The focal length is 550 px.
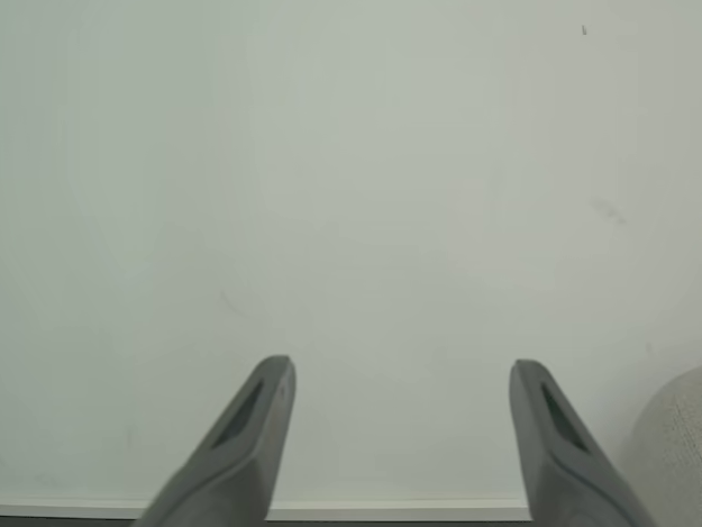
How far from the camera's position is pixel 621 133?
0.51 meters

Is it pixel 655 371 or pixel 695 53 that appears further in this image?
pixel 655 371

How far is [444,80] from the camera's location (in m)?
0.54

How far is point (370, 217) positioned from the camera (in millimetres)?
595

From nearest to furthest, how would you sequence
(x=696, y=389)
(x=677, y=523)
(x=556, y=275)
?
(x=677, y=523)
(x=696, y=389)
(x=556, y=275)

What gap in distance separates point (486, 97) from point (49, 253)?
54.6cm

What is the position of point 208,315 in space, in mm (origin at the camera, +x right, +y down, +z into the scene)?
(-175, 64, 685)

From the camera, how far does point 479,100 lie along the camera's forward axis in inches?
20.95

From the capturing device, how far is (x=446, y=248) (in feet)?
1.92

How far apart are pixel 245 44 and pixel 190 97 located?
81 mm

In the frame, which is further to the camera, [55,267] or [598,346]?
[55,267]

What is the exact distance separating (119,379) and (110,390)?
27 mm

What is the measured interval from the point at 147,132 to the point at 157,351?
0.27 meters

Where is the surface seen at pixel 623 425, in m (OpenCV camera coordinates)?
(0.315, 0.186, 0.593)

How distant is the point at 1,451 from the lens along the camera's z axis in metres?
0.86

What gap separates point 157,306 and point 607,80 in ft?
1.82

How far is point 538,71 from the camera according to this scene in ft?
1.67

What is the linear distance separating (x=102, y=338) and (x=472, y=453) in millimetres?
498

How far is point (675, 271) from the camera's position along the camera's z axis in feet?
1.74

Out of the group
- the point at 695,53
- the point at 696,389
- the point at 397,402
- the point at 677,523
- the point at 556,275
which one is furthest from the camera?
the point at 397,402

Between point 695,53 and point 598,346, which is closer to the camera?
point 695,53

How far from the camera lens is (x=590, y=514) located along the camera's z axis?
2.79 inches

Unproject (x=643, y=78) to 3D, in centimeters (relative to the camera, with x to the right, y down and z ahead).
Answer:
(25.9, -16.6, 48.8)
